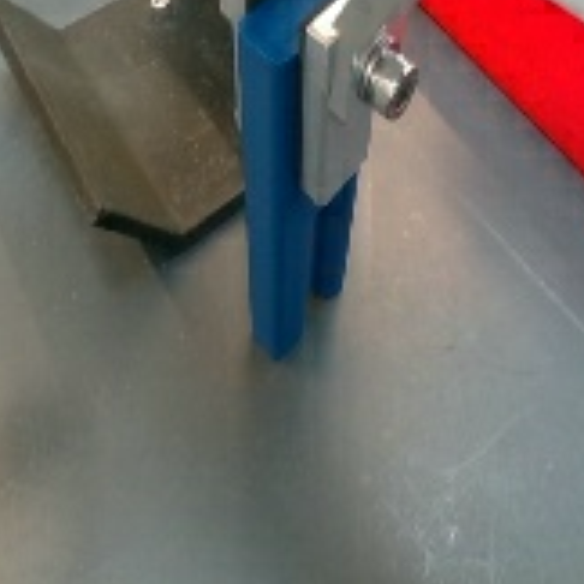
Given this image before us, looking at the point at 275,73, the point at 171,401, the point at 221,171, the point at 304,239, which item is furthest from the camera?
the point at 221,171

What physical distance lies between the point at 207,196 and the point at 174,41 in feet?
0.25

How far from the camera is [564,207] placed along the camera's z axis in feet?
0.74

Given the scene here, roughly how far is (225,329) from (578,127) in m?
0.15

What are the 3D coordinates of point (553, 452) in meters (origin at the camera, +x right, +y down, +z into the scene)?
(0.084, 0.038, 0.184)

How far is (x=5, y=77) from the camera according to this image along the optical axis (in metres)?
0.26

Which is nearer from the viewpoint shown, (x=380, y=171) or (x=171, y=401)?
(x=171, y=401)

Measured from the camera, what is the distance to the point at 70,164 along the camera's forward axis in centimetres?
18.7

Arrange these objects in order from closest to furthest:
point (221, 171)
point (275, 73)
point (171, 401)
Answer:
point (275, 73) → point (171, 401) → point (221, 171)

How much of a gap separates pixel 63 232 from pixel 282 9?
133 millimetres

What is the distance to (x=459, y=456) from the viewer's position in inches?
7.25

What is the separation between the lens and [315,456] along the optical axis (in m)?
0.18

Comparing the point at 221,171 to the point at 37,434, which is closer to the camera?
the point at 37,434

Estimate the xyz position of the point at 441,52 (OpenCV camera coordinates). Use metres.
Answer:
(0.072, -0.086, 0.266)

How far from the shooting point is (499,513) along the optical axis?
0.579 ft

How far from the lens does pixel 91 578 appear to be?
0.17 m

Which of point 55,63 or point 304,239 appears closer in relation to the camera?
point 304,239

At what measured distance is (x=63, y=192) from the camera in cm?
23.0

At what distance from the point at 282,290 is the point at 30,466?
0.09 m

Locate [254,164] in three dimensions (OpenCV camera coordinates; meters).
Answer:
(-0.010, -0.026, 0.150)

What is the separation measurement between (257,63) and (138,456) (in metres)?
0.11

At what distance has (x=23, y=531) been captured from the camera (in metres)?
0.17

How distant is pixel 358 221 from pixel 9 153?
153 mm
